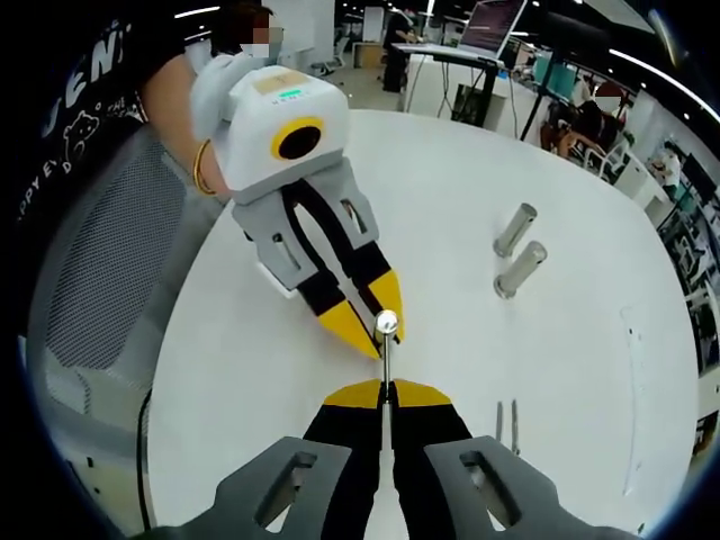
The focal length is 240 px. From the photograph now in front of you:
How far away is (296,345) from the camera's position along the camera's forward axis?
0.579 ft

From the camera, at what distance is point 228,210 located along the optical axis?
0.25 metres

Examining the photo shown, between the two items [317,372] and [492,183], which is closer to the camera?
[317,372]

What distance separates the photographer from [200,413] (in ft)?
0.44

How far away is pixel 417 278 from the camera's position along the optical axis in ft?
0.71

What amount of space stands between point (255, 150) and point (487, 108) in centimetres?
86.0

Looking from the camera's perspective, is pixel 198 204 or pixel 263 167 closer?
pixel 263 167

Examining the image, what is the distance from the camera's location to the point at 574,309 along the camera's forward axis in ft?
0.67

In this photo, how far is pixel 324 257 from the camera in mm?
222

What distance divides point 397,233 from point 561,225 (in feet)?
0.88

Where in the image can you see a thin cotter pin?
(385,362)

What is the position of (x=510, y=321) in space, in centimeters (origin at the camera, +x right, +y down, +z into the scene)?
(12.6, 4.3, 19.6)

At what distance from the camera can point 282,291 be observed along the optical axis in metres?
0.13

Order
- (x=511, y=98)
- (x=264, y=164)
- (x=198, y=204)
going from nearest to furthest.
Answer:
(x=264, y=164), (x=198, y=204), (x=511, y=98)

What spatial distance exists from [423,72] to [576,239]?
69.24 inches

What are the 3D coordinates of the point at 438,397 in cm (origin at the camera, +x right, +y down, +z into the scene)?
(2.6, 5.0, 8.6)

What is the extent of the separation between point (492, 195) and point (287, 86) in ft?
0.98

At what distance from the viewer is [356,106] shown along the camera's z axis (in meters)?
2.28
